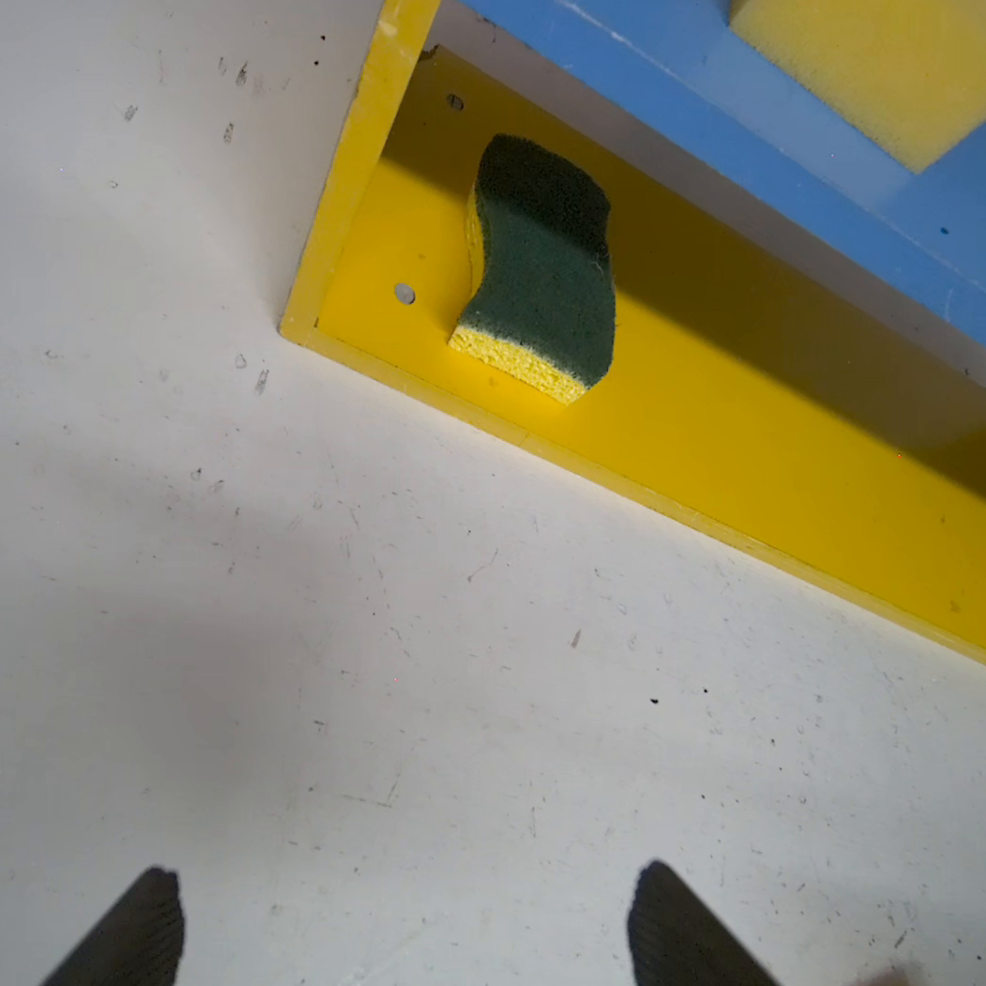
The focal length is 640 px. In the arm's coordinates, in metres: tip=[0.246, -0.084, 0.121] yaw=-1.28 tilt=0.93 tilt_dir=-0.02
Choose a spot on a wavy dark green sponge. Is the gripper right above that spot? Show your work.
Wavy dark green sponge: at (544, 265)
Going straight down, the gripper lands at: (253, 864)
Error right in the picture ≈ 0.097 m
Error up in the picture ≈ 0.214 m
Picture right, in the arm's axes = (cos(yaw), sin(yaw)) = (cos(-1.28), sin(-1.28)) = (0.287, -0.958)
Picture up, in the arm's axes = (-sin(yaw), cos(yaw)) = (0.958, 0.287)
Move = error right × picture right + error up × picture up = 0.097 × (0.287, -0.958) + 0.214 × (0.958, 0.287) = (0.233, -0.032) m
Target = tip + move = (0.246, -0.084) + (0.233, -0.032) = (0.479, -0.116) m
Length of the move = √(0.233² + (-0.032)²) = 0.235 m
Lined up (within 0.02 m)? 0.235 ≥ 0.02, so no
